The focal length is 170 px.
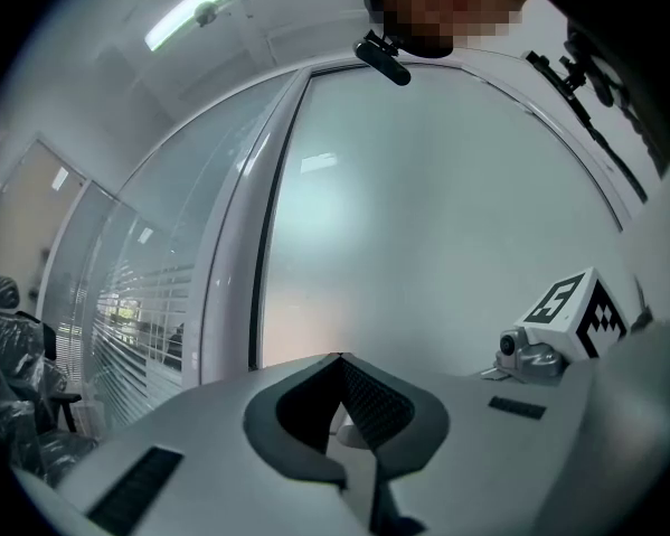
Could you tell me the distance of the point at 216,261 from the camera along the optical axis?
173 millimetres

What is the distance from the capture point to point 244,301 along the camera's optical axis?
0.175m

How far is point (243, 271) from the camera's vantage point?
7.16 inches

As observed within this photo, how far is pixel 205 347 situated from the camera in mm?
140

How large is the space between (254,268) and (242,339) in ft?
0.280

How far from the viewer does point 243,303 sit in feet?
0.567

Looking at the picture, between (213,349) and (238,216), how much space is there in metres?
0.158

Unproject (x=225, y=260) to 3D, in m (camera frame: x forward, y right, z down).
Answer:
(0.174, -0.124, -0.009)

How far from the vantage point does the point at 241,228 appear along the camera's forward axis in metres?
0.191

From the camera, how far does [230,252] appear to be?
17.7 centimetres

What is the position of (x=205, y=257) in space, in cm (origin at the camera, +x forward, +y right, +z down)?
(17.8, -15.8, -1.3)

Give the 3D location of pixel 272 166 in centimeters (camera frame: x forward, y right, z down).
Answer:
(25.5, -10.7, -17.3)

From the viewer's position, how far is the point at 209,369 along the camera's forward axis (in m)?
0.132

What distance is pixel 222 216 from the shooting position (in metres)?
0.197
